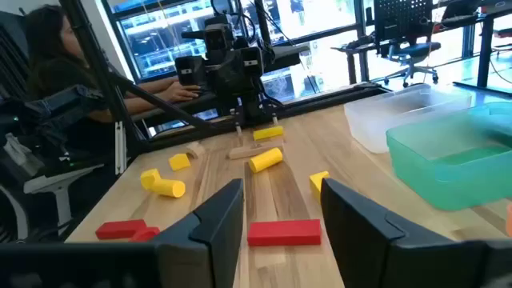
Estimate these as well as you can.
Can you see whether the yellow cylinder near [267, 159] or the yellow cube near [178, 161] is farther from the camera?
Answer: yellow cube
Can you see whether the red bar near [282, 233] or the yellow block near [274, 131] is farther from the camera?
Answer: yellow block
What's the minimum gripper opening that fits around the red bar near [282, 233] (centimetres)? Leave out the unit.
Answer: 3.0
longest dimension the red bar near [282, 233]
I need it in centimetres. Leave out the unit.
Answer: 8.9
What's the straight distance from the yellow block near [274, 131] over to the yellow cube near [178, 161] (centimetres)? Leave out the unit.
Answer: 23.6
